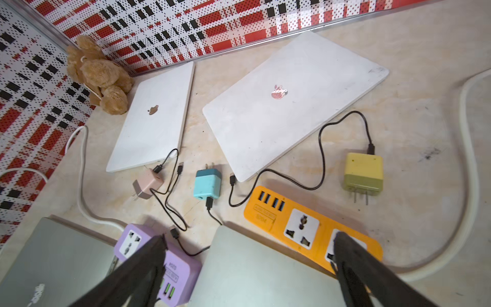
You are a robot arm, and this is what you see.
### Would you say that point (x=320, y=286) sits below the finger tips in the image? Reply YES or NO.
YES

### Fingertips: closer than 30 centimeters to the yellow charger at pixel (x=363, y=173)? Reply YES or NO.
YES

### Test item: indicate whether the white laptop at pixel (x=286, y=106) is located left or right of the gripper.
right

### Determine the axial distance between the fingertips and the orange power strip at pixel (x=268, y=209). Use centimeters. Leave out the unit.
12

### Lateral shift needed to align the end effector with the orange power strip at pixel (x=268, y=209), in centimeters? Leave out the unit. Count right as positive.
3

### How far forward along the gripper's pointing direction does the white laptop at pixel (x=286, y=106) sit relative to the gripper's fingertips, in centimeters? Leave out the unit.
27

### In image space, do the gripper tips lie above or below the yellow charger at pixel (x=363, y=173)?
below

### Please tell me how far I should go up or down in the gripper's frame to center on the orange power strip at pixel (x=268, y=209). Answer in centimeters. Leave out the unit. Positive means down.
9

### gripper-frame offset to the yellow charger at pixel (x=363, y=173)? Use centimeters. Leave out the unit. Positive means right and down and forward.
15, 4, 13

